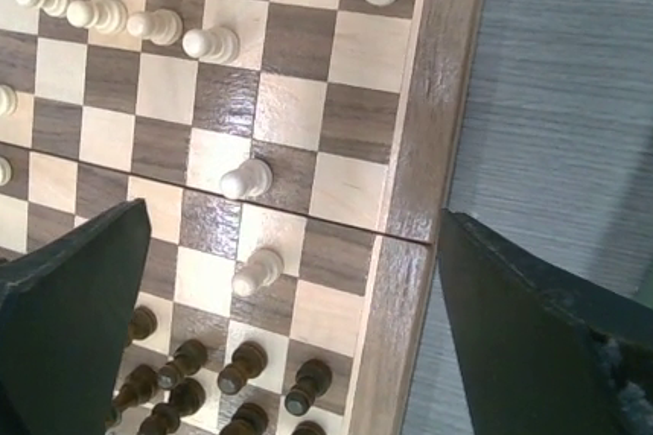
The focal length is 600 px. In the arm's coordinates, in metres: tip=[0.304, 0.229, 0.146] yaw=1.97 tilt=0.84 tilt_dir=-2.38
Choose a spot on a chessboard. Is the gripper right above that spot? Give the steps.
Chessboard: at (340, 92)
Spot straight below the gripper: (385, 172)
Offset right in the image ~ -0.020 m
Offset up in the image ~ 0.032 m
Image right, in the arm's axes = (cos(yaw), sin(yaw)) = (cos(1.97), sin(1.97)) = (-0.389, 0.921)
Image up, in the arm's axes = (-sin(yaw), cos(yaw)) = (-0.921, -0.389)
Move = offset right * image right + offset up * image up = -0.020 * (-0.389, 0.921) + 0.032 * (-0.921, -0.389) = (-0.022, -0.031) m
New position = tip + move = (0.304, 0.229) + (-0.022, -0.031) = (0.282, 0.198) m
Distance to move = sqrt((-0.022)**2 + (-0.031)**2) = 0.038 m
Lined up (within 0.02 m)? 0.038 >= 0.02, so no
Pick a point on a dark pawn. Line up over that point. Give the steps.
Dark pawn: at (248, 361)
Spot straight below the gripper: (385, 172)
Offset right in the image ~ -0.059 m
Offset up in the image ~ -0.089 m
Image right, in the arm's axes = (cos(yaw), sin(yaw)) = (cos(1.97), sin(1.97)) = (-0.389, 0.921)
Image up, in the arm's axes = (-sin(yaw), cos(yaw)) = (-0.921, -0.389)
Move = offset right * image right + offset up * image up = -0.059 * (-0.389, 0.921) + (-0.089) * (-0.921, -0.389) = (0.105, -0.020) m
New position = tip + move = (0.304, 0.229) + (0.105, -0.020) = (0.409, 0.209) m
Distance to move = sqrt(0.105**2 + (-0.020)**2) = 0.107 m
Lined up already (within 0.02 m)? 0.107 >= 0.02, so no
